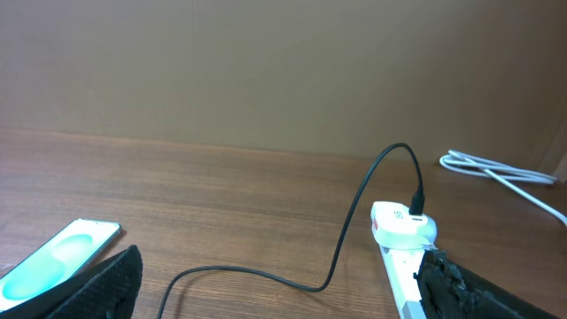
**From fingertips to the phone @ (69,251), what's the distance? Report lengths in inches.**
13.6 in

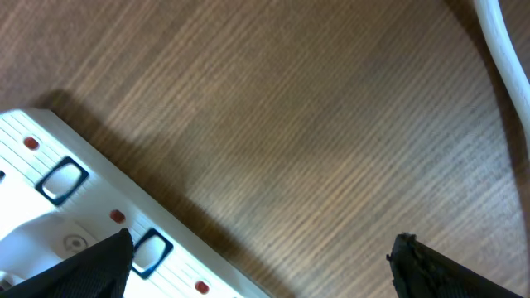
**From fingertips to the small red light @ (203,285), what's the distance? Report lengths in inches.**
2.3 in

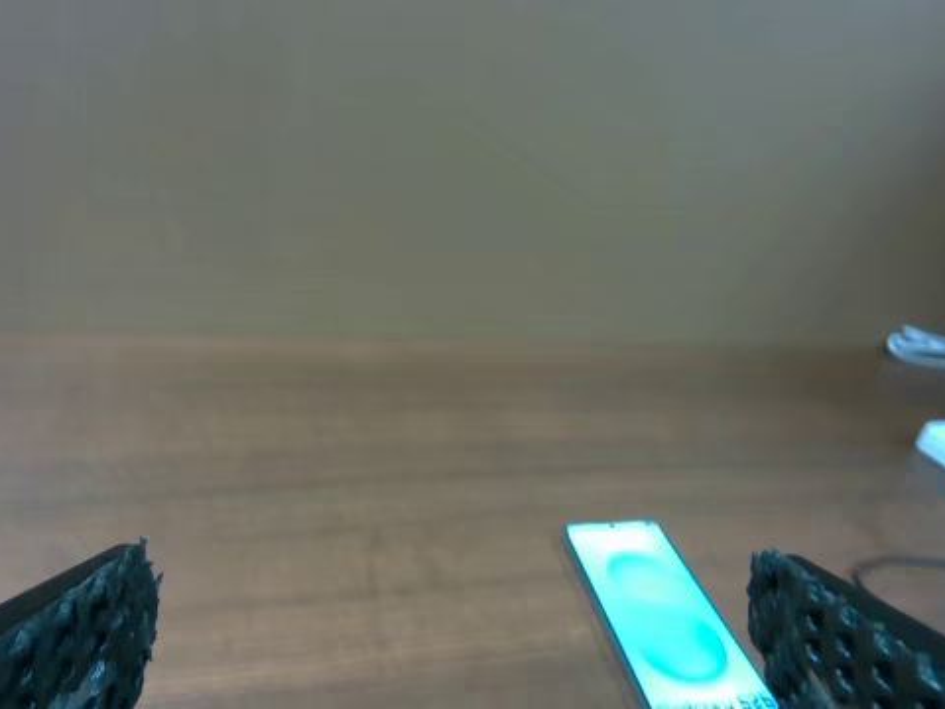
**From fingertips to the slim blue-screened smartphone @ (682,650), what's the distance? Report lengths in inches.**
11.7 in

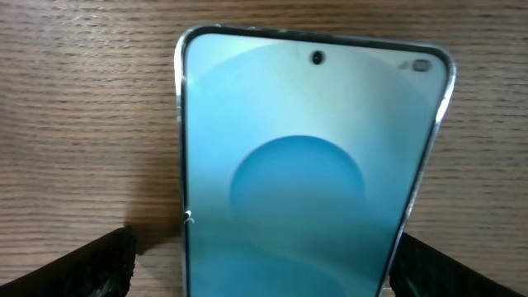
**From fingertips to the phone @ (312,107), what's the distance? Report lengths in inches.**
2.1 in

